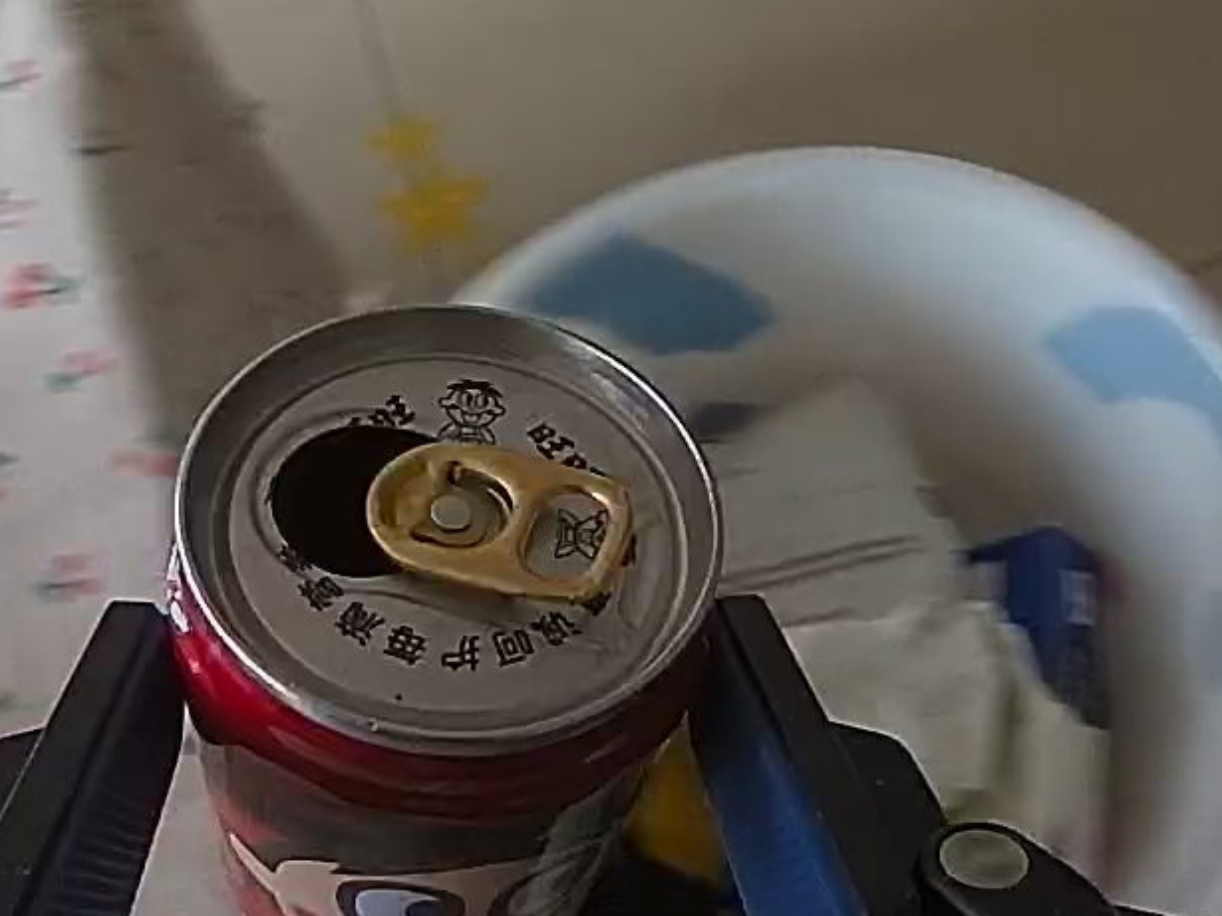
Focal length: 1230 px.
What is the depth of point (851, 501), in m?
0.261
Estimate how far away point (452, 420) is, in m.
0.108
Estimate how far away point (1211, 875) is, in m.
0.158
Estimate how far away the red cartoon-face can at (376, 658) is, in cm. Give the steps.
Physical span: about 4.1 cm
Opposite edges: (181, 658), (694, 658)
Apparent span = 694 - 181 = 513 px
Depth = focal length * physical span / apparent span = 1230 * 4.1 / 513 = 9.8 cm
